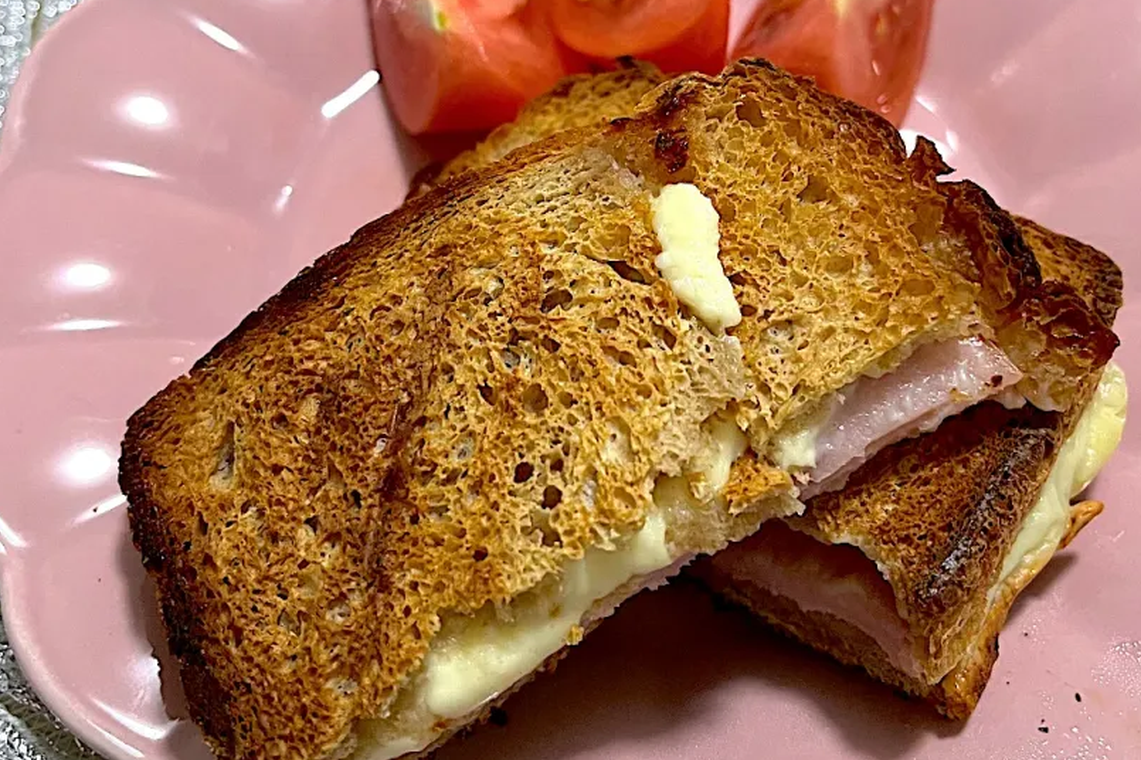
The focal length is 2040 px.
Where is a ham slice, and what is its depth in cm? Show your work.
Location: (893, 409)
Edge pixels: (784, 465), (1004, 353)
Size in pixels = √((1004 − 784)² + (465 − 353)²) = 247 px
Real size ≈ 3.5 cm
Depth = focal length × real size / size in pixels = 2040 × 3.5 / 247 = 28.9 cm
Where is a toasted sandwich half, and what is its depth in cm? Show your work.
Location: (557, 411)
Edge pixels: (165, 621), (978, 193)
Size in pixels = √((978 − 165)² + (621 − 193)²) = 919 px
Real size ≈ 12.7 cm
Depth = focal length × real size / size in pixels = 2040 × 12.7 / 919 = 28.2 cm
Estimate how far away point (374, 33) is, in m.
0.353
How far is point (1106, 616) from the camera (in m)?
0.288
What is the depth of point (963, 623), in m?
0.275
